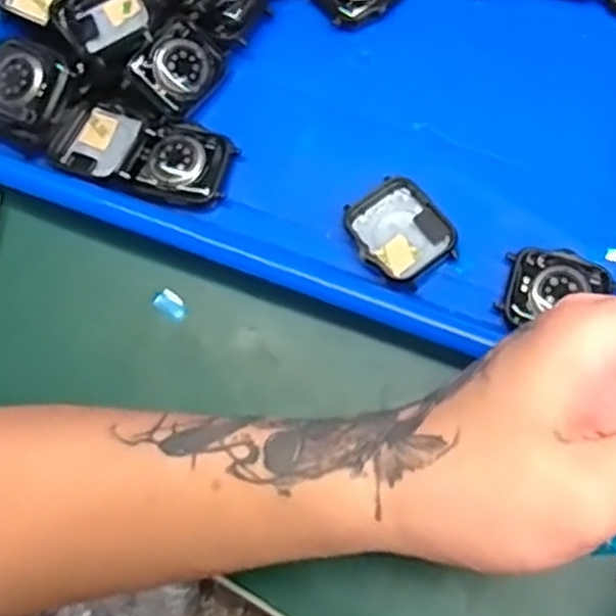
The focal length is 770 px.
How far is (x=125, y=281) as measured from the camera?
35.3 centimetres

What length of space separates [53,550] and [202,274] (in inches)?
4.93

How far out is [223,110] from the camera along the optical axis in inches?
14.60

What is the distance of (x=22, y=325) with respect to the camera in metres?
0.356

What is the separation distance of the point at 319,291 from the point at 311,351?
0.026m

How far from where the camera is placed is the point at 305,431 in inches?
9.90

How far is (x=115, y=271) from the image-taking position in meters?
0.354

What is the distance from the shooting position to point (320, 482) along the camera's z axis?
0.240m

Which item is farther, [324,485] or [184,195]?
[184,195]

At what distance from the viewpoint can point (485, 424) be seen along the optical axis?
21.5cm

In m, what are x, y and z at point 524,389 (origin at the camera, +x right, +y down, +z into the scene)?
(0.059, 0.022, 0.208)

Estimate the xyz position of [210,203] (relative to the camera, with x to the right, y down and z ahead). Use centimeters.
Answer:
(-4.2, -4.8, 35.3)

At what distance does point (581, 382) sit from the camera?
0.669ft

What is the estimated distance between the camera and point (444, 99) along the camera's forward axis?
0.359m

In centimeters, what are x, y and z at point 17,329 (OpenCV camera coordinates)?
(-12.0, 0.6, 35.6)

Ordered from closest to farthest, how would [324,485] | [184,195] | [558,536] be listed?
1. [558,536]
2. [324,485]
3. [184,195]

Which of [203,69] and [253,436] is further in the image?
[203,69]

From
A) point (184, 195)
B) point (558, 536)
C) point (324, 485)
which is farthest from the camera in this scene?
point (184, 195)

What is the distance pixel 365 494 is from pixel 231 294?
137 millimetres

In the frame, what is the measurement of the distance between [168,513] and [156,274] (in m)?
0.123

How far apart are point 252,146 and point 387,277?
0.303ft

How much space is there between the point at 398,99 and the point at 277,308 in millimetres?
115

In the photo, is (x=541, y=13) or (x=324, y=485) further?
(x=541, y=13)
